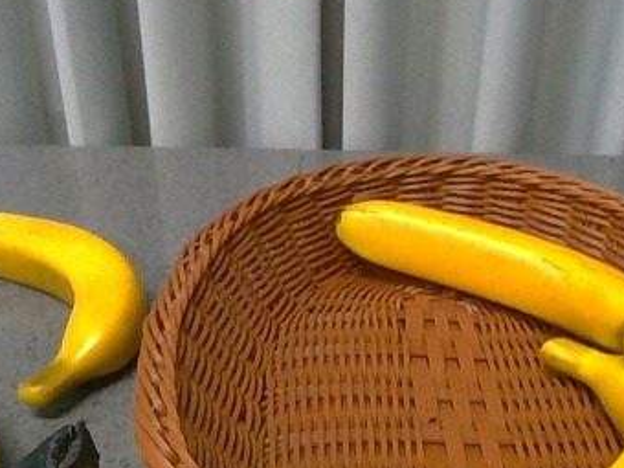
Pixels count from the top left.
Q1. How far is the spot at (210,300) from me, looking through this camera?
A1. 0.334 m.

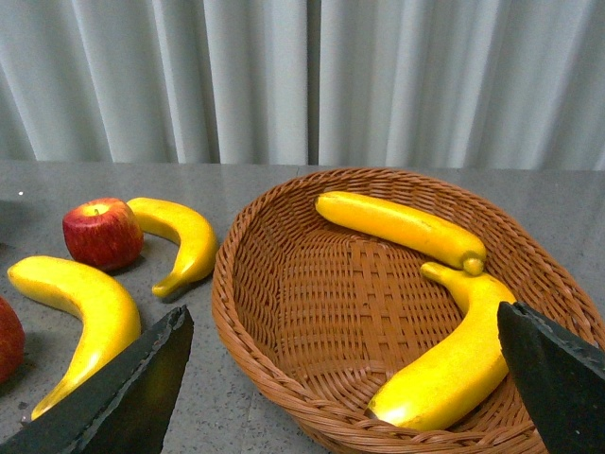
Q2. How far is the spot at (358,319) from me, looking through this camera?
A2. 0.311 m.

